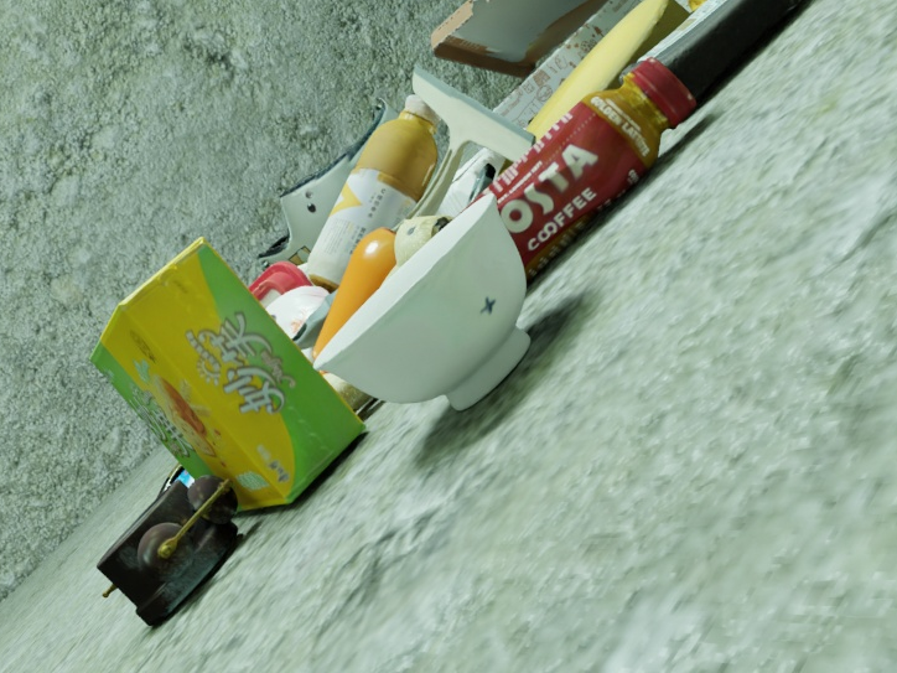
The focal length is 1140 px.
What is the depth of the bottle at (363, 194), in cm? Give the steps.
Edge pixels: (427, 105), (329, 289)
Real size ~ 18.3 cm
Apparent size = sqrt((427 - 329)**2 + (289 - 105)**2) = 208 px
Depth = focal length * real size / apparent size = 1140 * 18.3 / 208 = 100.3 cm
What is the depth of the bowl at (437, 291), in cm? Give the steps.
Edge pixels: (495, 200), (324, 371)
Real size ~ 11.5 cm
Apparent size = sqrt((495 - 324)**2 + (371 - 200)**2) = 242 px
Depth = focal length * real size / apparent size = 1140 * 11.5 / 242 = 54.2 cm
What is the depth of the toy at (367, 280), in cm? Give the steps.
Edge pixels: (434, 215), (352, 408)
Real size ~ 13.7 cm
Apparent size = sqrt((434 - 352)**2 + (408 - 215)**2) = 210 px
Depth = focal length * real size / apparent size = 1140 * 13.7 / 210 = 74.4 cm
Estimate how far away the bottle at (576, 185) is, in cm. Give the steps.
Edge pixels: (509, 237), (680, 78)
Real size ~ 13.5 cm
Apparent size = sqrt((680 - 509)**2 + (237 - 78)**2) = 233 px
Depth = focal length * real size / apparent size = 1140 * 13.5 / 233 = 66.1 cm
